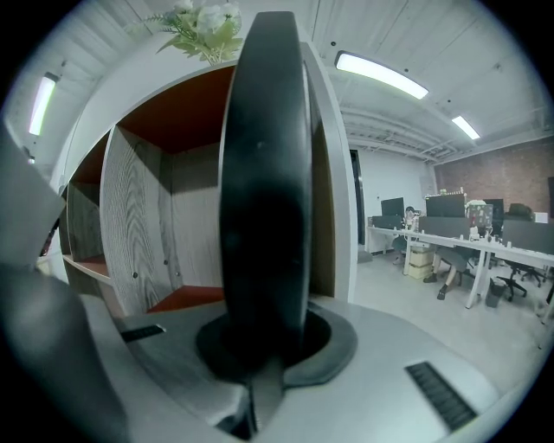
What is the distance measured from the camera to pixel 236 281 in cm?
5.1

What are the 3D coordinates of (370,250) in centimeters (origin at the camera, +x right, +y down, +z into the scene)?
(211.7, 63.7, 261.1)

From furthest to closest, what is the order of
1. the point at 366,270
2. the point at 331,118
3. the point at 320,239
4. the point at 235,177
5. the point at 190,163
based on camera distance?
the point at 366,270, the point at 190,163, the point at 320,239, the point at 331,118, the point at 235,177

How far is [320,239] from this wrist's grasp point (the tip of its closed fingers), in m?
0.06

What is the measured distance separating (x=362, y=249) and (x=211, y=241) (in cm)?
327.7

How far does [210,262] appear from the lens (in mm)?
212

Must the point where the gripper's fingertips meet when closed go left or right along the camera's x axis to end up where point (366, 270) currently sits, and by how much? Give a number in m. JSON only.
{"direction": "right", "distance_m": 1.647}

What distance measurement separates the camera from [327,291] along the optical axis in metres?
0.10

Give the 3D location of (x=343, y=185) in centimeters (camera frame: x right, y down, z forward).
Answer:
(4.2, -2.4, 7.9)

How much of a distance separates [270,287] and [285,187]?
4.1cm

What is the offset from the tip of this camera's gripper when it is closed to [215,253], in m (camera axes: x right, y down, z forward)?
(-0.101, 0.001, 0.104)

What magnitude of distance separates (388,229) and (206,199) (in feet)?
9.26

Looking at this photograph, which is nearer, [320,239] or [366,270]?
[320,239]

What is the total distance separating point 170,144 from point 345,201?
10.91 inches

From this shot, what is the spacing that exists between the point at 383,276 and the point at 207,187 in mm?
2647

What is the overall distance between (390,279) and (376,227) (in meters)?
1.14

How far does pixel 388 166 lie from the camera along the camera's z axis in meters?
2.59

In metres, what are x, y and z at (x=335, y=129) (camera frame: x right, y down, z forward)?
(0.040, -0.066, 0.077)

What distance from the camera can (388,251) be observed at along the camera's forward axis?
2.57 metres

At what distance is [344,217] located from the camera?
80 mm

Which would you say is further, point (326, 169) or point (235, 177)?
point (326, 169)

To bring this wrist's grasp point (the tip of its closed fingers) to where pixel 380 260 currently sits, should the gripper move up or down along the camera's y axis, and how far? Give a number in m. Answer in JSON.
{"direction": "down", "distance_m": 0.759}

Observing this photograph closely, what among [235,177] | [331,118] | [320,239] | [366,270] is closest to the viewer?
[235,177]

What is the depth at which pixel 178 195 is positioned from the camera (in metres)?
0.20

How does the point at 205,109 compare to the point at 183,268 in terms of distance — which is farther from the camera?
the point at 183,268

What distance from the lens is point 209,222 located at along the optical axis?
20.7 cm

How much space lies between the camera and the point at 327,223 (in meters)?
0.10
